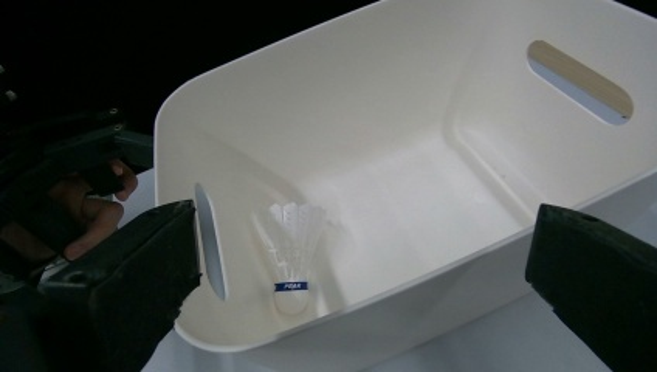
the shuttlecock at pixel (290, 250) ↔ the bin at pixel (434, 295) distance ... 178 mm
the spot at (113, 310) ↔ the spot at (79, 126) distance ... 217 mm
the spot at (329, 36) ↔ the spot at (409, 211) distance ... 157 mm
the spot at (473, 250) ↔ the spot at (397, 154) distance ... 115 mm
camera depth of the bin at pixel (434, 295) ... 133 mm
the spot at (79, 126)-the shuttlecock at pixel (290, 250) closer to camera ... The spot at (79, 126)
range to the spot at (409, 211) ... 295 mm
